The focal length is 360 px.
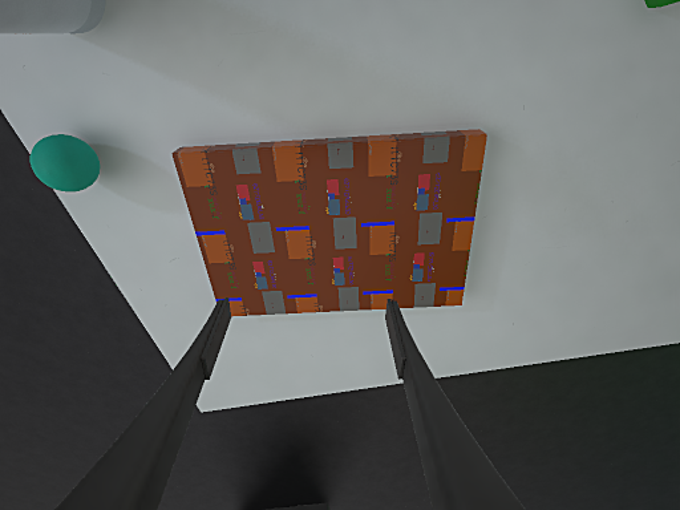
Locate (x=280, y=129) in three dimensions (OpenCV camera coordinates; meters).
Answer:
(-0.042, -0.090, 0.259)

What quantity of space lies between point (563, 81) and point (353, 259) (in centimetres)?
19.1

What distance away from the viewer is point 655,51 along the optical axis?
234 millimetres

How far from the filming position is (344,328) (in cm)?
35.8

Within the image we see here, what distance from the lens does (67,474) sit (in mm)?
2072

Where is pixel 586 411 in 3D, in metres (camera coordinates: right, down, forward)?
(1.217, 0.771, 1.791)

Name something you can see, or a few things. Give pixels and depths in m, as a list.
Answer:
- ball (65,162): 0.236 m
- book (335,219): 0.278 m

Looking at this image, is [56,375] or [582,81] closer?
[582,81]

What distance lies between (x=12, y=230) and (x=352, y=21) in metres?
1.540

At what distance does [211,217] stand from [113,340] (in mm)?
1567

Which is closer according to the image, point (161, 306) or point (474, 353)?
point (161, 306)

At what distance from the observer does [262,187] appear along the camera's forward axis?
0.868 ft

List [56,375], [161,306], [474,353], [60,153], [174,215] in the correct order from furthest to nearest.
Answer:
[56,375] → [474,353] → [161,306] → [174,215] → [60,153]

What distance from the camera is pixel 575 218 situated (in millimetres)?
297

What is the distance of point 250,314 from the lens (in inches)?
12.87

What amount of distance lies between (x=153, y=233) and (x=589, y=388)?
203.3 centimetres

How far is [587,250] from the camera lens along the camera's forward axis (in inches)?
12.30

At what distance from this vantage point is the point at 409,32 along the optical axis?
228 mm
